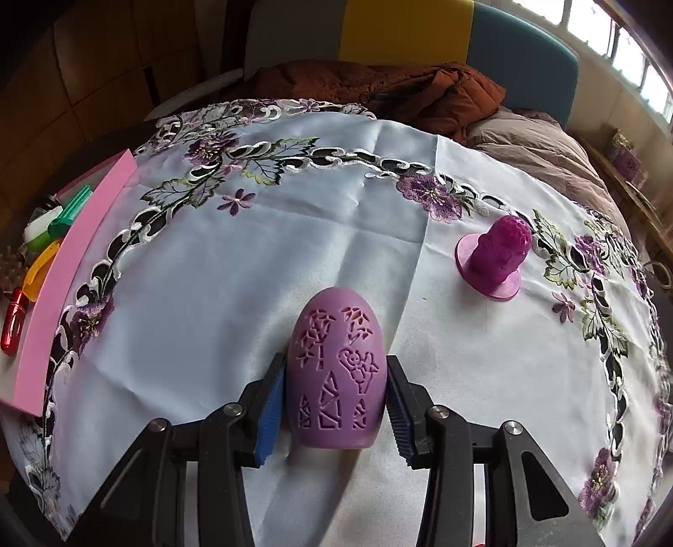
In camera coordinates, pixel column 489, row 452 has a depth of 6.3 cm.
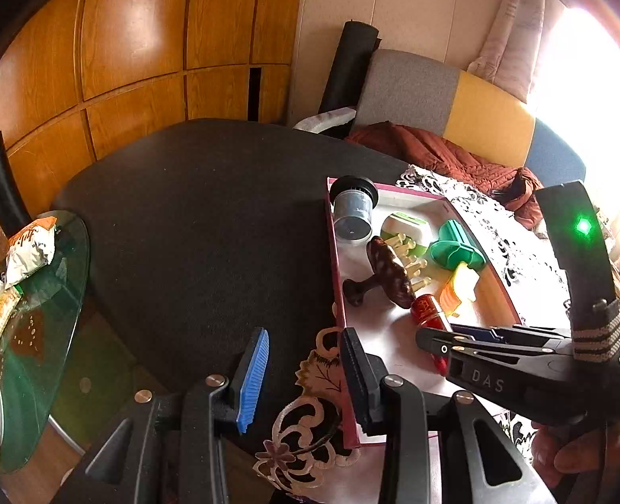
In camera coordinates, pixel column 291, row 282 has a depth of 22.1 cm.
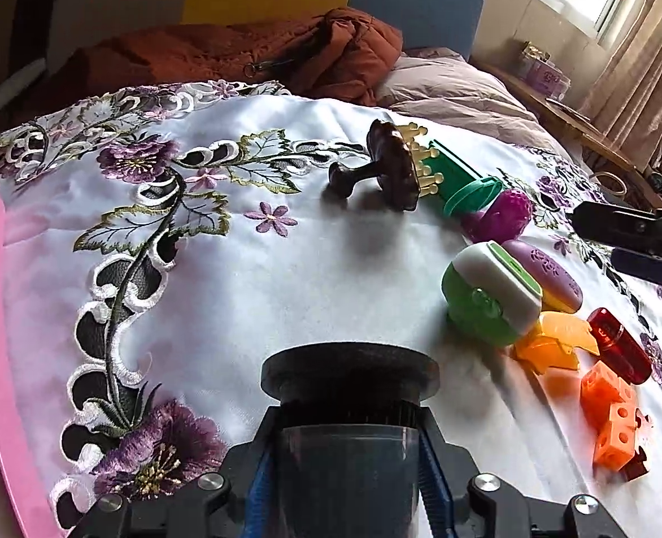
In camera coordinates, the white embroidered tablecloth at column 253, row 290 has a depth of 16.1 cm.
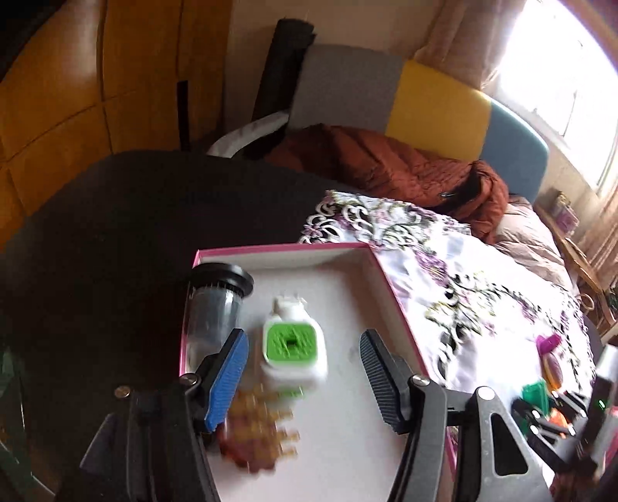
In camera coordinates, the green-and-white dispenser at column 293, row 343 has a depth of 16.0 cm.
